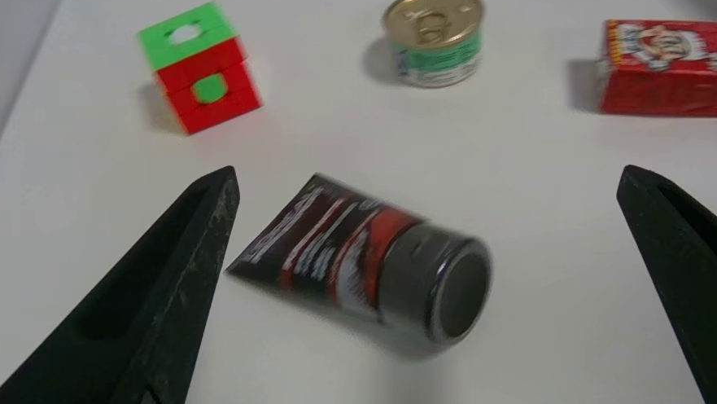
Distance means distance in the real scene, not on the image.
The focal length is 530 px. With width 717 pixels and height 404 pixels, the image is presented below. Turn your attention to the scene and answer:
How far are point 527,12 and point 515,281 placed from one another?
0.23 metres

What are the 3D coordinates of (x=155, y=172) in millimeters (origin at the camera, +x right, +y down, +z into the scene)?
(-131, -20, 345)

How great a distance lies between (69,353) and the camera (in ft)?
0.24

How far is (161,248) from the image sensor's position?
0.10 meters

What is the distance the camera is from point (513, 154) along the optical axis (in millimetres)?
297

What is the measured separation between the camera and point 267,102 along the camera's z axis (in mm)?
368

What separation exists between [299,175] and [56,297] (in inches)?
5.91

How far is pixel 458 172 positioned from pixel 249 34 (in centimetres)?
22.9

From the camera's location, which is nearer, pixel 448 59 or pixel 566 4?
pixel 448 59

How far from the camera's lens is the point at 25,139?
15.54 inches

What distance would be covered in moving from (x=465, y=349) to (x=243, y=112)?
0.22m

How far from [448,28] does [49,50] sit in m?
0.36

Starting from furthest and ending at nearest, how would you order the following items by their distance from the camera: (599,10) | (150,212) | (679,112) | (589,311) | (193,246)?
(599,10), (150,212), (679,112), (589,311), (193,246)

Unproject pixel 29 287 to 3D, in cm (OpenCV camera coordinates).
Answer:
(-18.6, 4.9, 30.5)

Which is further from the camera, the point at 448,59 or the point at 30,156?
the point at 30,156

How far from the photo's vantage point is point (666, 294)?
0.10m

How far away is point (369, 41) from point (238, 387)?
26.0 centimetres

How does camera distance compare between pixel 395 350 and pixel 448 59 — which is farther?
pixel 448 59

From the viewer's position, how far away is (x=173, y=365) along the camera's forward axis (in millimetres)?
85

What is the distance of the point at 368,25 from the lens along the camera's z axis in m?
0.41

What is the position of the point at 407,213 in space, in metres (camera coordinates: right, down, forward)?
(0.022, 0.005, 0.235)

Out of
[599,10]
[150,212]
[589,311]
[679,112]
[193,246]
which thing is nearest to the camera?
[193,246]

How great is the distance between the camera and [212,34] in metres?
0.33
